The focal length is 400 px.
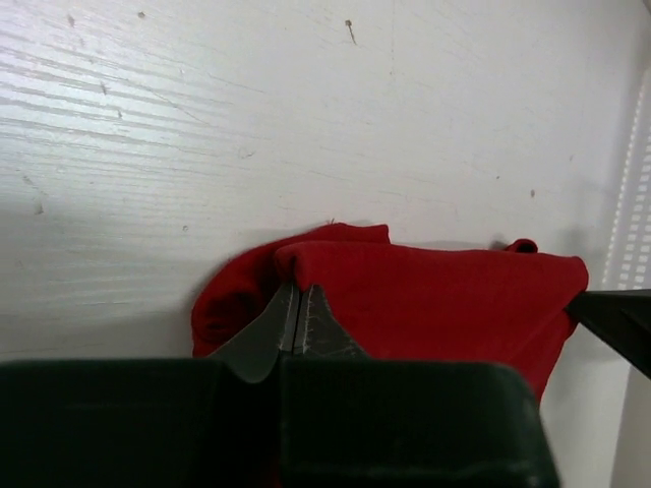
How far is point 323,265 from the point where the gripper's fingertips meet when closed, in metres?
0.015

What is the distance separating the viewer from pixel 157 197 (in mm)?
131

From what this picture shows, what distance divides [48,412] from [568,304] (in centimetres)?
33.5

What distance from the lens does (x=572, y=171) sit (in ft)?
1.099

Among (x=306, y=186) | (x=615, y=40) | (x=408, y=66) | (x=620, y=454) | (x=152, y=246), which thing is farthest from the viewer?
(x=620, y=454)

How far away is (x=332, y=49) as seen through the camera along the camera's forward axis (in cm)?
16.6

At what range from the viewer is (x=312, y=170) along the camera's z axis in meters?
0.168

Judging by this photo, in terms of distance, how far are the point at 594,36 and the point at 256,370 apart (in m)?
0.400

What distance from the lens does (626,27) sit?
364 millimetres

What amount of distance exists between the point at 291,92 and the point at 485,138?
0.479ft

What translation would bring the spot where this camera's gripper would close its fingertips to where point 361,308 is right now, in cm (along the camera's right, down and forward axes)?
(2.5, 1.1, 3.1)

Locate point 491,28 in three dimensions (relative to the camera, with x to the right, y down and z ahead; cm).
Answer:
(10.3, -13.0, 23.5)

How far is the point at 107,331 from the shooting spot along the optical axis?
0.416ft

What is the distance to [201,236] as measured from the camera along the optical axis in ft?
0.466

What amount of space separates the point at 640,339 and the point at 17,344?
36.2cm

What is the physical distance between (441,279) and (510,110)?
0.449 feet

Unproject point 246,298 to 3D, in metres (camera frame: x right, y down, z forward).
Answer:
(-0.027, 0.019, 0.150)

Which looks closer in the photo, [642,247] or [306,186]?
[306,186]

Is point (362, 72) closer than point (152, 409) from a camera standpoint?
No

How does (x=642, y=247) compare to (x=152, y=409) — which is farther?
(x=642, y=247)

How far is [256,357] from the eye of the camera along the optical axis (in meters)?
0.079

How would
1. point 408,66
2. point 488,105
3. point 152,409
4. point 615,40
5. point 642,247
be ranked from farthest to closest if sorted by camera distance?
point 642,247 → point 615,40 → point 488,105 → point 408,66 → point 152,409

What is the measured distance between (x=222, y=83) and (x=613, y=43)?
385mm

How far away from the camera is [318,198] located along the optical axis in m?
0.172

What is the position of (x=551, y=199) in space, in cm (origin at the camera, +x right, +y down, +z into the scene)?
(18.8, -3.9, 31.8)

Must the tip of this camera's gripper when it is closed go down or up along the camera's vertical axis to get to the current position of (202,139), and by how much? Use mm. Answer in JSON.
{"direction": "up", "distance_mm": 54}

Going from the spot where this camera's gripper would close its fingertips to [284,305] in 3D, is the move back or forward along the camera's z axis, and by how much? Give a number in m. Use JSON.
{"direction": "back", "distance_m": 0.033}
